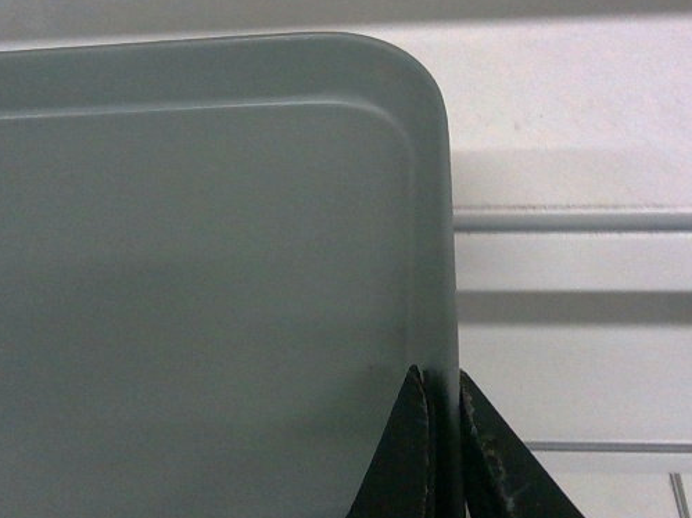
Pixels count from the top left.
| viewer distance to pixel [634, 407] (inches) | 17.9 |
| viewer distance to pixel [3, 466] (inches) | 4.3 |
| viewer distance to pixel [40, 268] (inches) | 5.3 |
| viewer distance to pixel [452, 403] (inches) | 3.4 |
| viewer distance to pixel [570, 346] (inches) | 19.4 |
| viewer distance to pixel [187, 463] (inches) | 4.1 |
